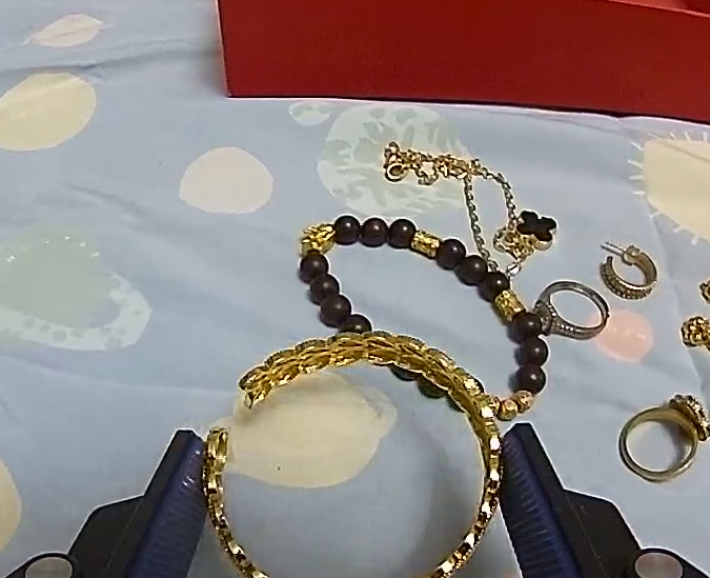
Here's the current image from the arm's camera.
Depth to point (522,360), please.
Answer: Roughly 16.5 cm
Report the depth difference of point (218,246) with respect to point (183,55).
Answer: Roughly -6.2 cm
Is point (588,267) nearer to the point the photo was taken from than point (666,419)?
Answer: Nope
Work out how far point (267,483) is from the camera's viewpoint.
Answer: Roughly 14.2 cm
